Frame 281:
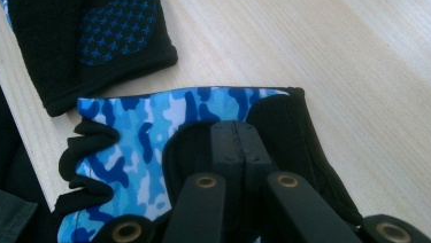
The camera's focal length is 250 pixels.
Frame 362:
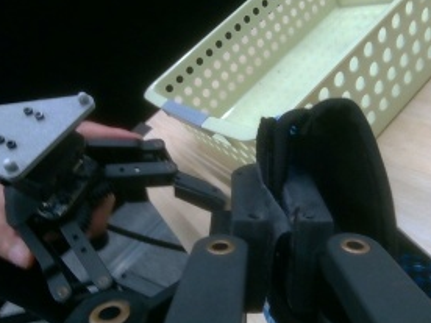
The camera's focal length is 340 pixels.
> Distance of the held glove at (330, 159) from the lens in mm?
93
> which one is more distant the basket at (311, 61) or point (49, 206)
basket at (311, 61)
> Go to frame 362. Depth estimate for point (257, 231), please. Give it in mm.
74
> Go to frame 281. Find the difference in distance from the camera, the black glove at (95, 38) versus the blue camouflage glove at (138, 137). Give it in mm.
28
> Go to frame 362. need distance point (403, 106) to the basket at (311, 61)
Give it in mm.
148
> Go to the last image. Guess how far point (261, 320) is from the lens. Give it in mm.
205
